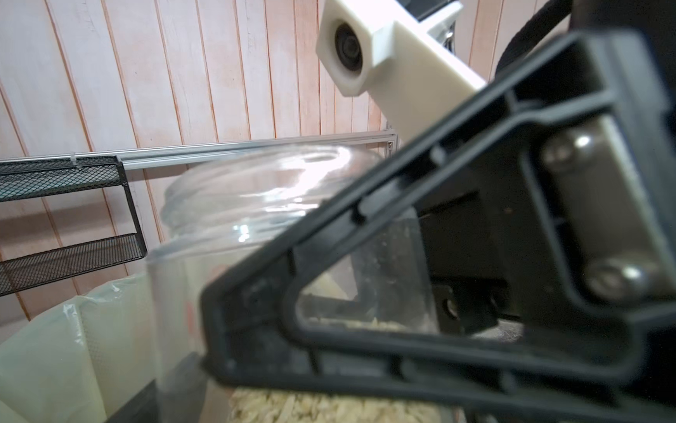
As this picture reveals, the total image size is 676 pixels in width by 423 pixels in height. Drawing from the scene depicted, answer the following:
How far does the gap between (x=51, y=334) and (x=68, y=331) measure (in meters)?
0.010

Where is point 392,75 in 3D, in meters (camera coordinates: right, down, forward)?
(0.021, -0.049, 0.103)

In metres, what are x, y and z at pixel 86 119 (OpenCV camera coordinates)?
(-0.399, -0.137, 0.403)

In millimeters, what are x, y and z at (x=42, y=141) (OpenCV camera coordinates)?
(-435, -97, 371)

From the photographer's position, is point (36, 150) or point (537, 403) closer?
point (537, 403)

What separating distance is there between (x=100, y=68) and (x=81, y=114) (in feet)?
0.244

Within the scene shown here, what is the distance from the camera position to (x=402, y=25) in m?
0.090

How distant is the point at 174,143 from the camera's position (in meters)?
0.491

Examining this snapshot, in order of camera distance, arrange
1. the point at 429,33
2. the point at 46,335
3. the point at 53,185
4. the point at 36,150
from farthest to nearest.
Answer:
the point at 36,150 > the point at 53,185 > the point at 46,335 > the point at 429,33

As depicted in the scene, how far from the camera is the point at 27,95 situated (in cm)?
35.3

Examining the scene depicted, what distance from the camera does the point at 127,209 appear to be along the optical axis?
458 millimetres

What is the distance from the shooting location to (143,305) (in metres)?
0.255

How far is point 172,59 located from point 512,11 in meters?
0.734

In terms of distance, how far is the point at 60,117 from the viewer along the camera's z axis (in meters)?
0.381

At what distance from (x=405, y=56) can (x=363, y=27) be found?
0.018 metres

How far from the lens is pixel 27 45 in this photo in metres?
0.346

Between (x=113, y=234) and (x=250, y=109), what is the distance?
0.345 meters

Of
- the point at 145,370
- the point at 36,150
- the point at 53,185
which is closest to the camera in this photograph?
the point at 145,370

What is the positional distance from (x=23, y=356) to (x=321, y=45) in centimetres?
29.2

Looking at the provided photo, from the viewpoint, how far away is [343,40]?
10.8 cm

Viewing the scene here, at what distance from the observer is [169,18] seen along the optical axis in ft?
1.478

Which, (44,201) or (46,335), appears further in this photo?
(44,201)

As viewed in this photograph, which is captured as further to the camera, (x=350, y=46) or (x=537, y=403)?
(x=350, y=46)
